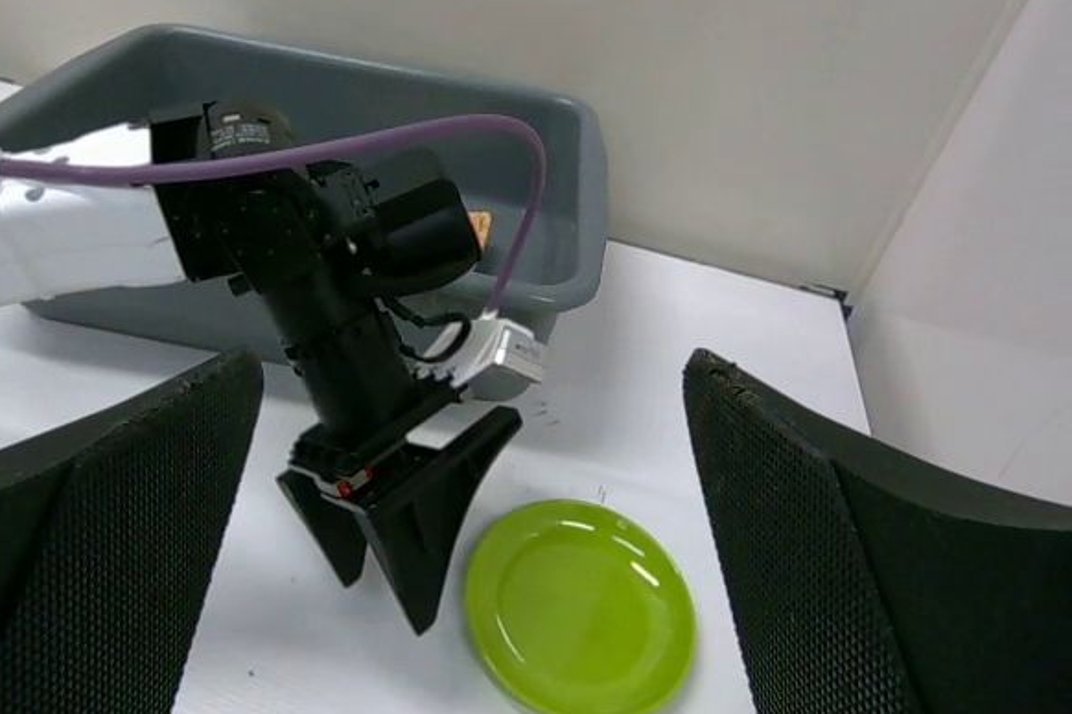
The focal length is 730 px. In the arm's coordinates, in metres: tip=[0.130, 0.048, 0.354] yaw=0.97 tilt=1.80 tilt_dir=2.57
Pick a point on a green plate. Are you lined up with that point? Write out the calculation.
Green plate: pixel (579, 602)
Where the gripper would land if it went straight down: below the image
Offset right in the image ~ 0.103 m
Offset up in the image ~ 0.143 m
Image right, in the arm's axes = (cos(yaw), sin(yaw)) = (cos(0.97), sin(0.97)) = (0.565, 0.825)
Image up, in the arm's axes = (-sin(yaw), cos(yaw)) = (-0.825, 0.565)
Move = offset right * image right + offset up * image up = 0.103 * (0.565, 0.825) + 0.143 * (-0.825, 0.565) = (-0.060, 0.166) m
Target = tip + move = (0.130, 0.048) + (-0.060, 0.166) = (0.070, 0.214) m
Distance to move = sqrt((-0.060)**2 + 0.166**2) = 0.177 m
Lined up (within 0.02 m)? 0.177 >= 0.02, so no
